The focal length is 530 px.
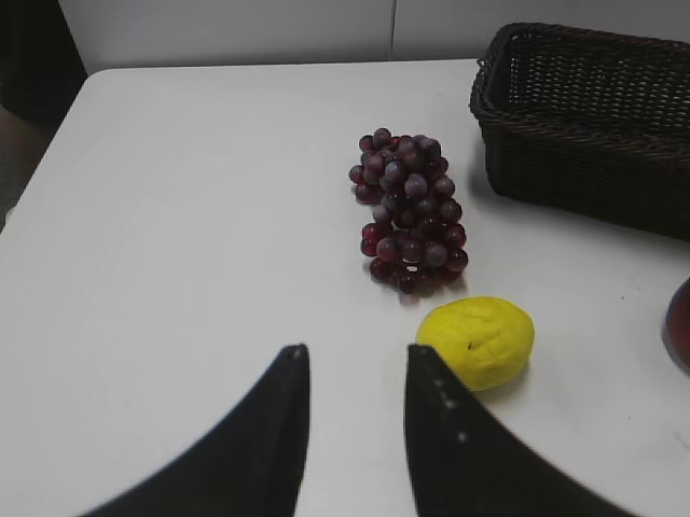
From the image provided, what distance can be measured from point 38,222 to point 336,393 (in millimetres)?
335

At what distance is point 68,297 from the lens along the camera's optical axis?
0.44 meters

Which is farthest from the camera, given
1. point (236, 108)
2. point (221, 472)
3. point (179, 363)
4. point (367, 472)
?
point (236, 108)

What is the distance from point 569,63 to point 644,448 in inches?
14.59

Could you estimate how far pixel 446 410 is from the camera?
0.09 metres

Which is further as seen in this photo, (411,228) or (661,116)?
(661,116)

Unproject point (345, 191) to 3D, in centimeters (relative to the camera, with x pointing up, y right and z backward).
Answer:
(4.8, 0.0, -50.7)

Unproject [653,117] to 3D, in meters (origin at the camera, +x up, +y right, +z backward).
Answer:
(0.122, 0.305, -0.529)

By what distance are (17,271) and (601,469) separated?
47.0 centimetres

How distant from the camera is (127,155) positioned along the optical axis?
1.840ft

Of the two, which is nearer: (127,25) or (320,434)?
(320,434)

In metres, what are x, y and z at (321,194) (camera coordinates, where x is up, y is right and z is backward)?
(0.045, -0.022, -0.507)

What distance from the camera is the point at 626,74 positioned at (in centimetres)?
51.8

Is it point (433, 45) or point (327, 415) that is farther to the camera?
point (433, 45)

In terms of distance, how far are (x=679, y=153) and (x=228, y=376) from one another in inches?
14.14

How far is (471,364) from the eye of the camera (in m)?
0.33

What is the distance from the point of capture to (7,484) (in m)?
0.34

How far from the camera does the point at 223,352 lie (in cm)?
39.4

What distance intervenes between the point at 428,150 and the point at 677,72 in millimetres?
258

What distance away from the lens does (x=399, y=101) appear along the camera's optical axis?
0.61 metres

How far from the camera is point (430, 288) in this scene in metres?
0.42

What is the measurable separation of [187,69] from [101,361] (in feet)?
1.36

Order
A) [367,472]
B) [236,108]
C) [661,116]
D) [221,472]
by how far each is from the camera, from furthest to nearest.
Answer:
[236,108]
[661,116]
[367,472]
[221,472]
